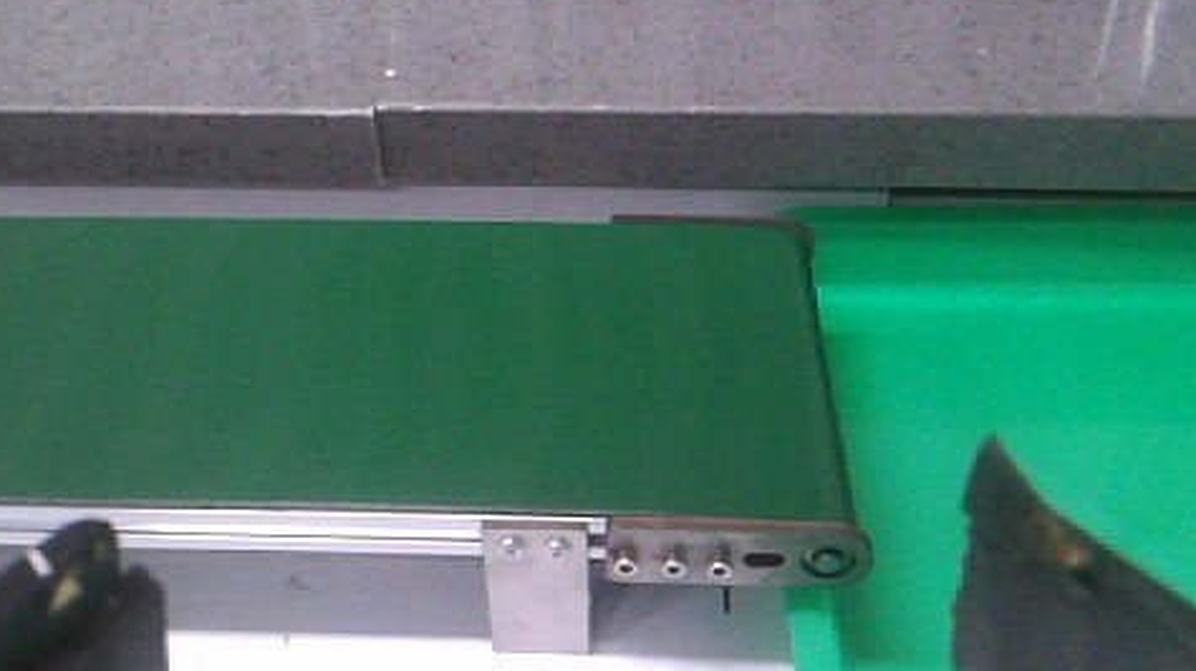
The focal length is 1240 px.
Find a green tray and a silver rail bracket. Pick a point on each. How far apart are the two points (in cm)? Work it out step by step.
Green tray: pixel (1146, 351), depth ≈ 53.0 cm
Silver rail bracket: pixel (536, 558), depth ≈ 39.3 cm
Offset in the image plane ≈ 26.6 cm
Depth offset = 53.0 − 39.3 = 13.7 cm
Total distance = √(offset in the image plane² + depth offset²) = √(26.6² + 13.7²) = 29.9 cm
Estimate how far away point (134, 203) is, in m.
0.56
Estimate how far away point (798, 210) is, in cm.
55.7
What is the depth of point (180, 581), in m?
0.46
